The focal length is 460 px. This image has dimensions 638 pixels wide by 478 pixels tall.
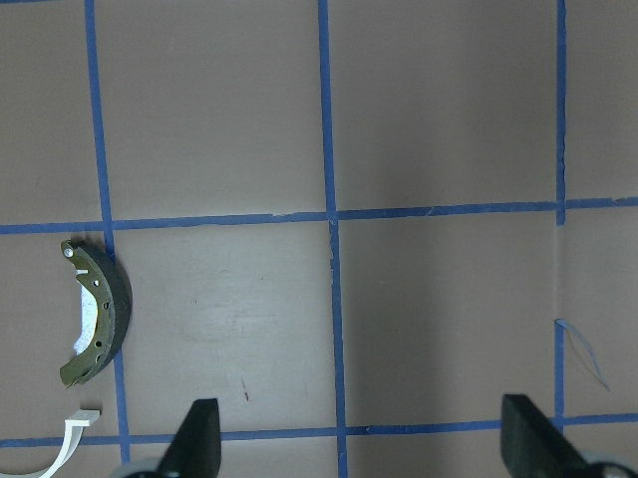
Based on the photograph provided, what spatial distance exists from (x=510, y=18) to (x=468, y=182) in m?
0.17

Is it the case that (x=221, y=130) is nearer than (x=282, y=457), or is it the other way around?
(x=221, y=130)

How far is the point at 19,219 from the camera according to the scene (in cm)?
49.4

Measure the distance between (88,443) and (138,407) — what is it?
71 mm

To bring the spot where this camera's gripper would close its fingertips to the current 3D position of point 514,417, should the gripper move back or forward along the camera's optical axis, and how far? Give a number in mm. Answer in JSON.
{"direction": "back", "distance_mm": 26}

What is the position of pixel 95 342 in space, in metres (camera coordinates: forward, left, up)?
(0.488, 0.239, -0.107)

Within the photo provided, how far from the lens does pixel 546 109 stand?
482 mm

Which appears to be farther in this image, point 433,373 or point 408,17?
point 433,373

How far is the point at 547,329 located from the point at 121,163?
492 mm

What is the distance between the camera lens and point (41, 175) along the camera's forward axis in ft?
1.61

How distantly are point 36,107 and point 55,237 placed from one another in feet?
0.45

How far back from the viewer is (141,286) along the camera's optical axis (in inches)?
19.69

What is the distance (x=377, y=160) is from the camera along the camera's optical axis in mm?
488

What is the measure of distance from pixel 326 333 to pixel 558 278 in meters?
0.26

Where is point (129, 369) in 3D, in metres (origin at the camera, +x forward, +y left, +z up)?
(0.508, 0.212, -0.142)

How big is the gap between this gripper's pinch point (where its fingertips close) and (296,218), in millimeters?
345

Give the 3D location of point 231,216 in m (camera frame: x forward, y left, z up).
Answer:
(0.493, 0.096, 0.026)

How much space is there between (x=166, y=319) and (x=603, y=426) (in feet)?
1.63

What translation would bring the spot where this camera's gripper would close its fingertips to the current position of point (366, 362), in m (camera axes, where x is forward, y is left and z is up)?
(0.347, -0.037, -0.077)

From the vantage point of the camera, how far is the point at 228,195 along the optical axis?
491mm

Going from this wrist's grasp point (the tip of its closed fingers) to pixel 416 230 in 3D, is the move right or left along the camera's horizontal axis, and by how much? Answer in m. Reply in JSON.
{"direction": "right", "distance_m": 0.089}

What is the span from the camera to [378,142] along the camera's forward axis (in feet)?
1.59

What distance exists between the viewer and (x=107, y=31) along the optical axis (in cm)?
47.6

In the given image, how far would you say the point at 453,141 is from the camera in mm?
486
